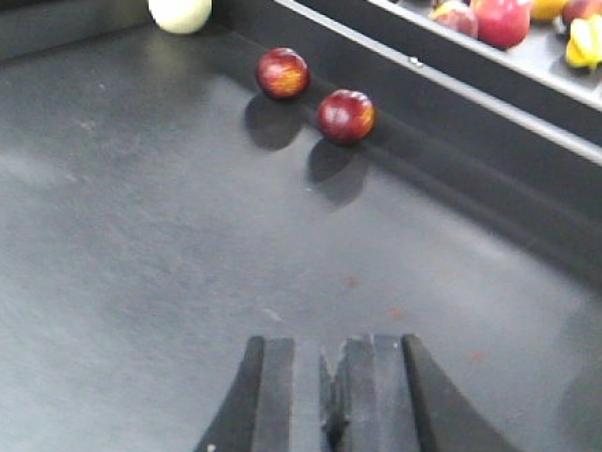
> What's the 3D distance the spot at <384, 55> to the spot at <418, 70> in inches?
1.8
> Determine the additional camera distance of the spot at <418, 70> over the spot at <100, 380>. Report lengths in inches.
12.2
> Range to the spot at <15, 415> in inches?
17.7
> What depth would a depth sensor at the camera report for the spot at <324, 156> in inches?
29.1
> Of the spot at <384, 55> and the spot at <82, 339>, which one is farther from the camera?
spot at <384, 55>
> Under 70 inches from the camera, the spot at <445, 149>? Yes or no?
yes
